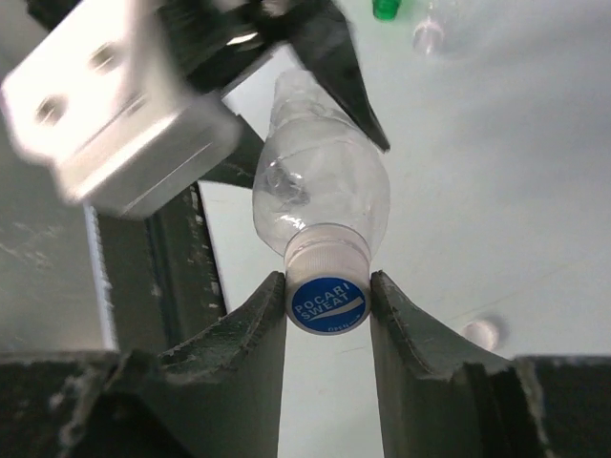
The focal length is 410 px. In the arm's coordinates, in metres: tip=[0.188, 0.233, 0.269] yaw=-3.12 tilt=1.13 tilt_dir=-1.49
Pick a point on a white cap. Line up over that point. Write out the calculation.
White cap: at (480, 333)
Going straight down, the gripper lands at: (328, 278)
Gap right in the image ≈ 0.101 m
Gap up in the image ≈ -0.022 m
Image right, in the arm's axes = (cos(yaw), sin(yaw)) = (cos(-3.12), sin(-3.12)) = (-1.000, -0.022)
Image up, in the arm's axes = (-sin(yaw), cos(yaw)) = (0.022, -1.000)
Move = gap right × image right + gap up × image up = 0.101 × (-1.000, -0.022) + (-0.022) × (0.022, -1.000) = (-0.101, 0.020) m
New position = tip + move = (0.188, 0.233) + (-0.101, 0.020) = (0.087, 0.253) m
Length of the move = √((-0.101)² + 0.020²) = 0.103 m
Lined up to begin with (within 0.02 m)? 0.103 ≥ 0.02, so no
